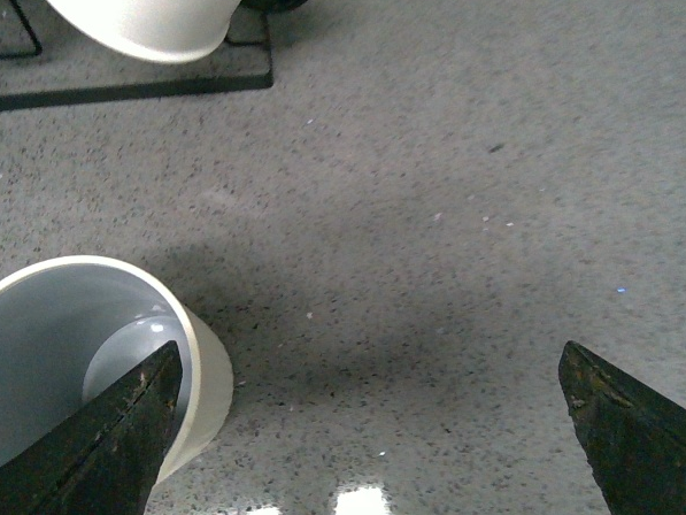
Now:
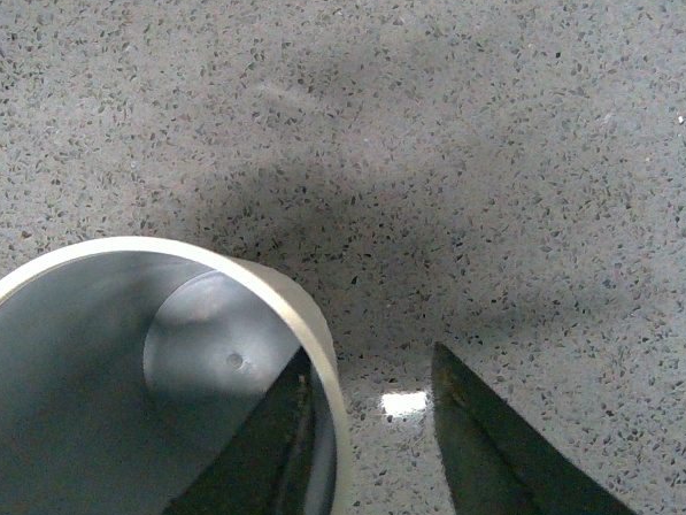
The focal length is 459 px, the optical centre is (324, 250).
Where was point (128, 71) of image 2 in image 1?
[103, 175]
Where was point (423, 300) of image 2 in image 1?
[306, 342]
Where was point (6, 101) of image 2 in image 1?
[9, 192]
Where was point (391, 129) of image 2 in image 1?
[287, 220]
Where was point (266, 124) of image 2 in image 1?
[198, 214]
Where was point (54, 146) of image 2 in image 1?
[40, 224]
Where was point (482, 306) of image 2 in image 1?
[350, 346]
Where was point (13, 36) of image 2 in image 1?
[23, 149]
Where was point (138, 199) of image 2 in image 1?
hidden
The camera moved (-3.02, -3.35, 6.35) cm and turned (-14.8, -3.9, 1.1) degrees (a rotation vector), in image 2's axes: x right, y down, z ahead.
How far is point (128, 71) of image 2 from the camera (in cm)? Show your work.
Match in image 1: (103, 175)
Lens distortion: small
With the camera's turn undone = (103, 175) rotated by (14.8, 3.9, -1.1) degrees = (122, 54)
Shift in y = 54 - 71 = -17 px
Pixels from centre = 54 - 250 = -196 px
Depth = (focal length * move down - pixels from centre * move ahead) / shift = (459 * (-3.35) - (-196) * 6.35) / (-17) = (-1537.65 - (-1244.6)) / (-17) = -293.05 / (-17) = 17.2 cm
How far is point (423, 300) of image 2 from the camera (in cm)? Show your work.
Match in image 1: (306, 342)
Lens distortion: small
With the camera's turn undone = (306, 342) rotated by (14.8, 3.9, -1.1) degrees = (338, 222)
Shift in x = 338 - 423 = -85 px
Pixels from centre = 338 - 324 = 14 px
Depth = (focal length * move right - pixels from centre * move ahead) / shift = (459 * (-3.02) - 14 * 6.35) / (-85) = (-1386.18 - 88.9) / (-85) = -1475.08 / (-85) = 17.4 cm
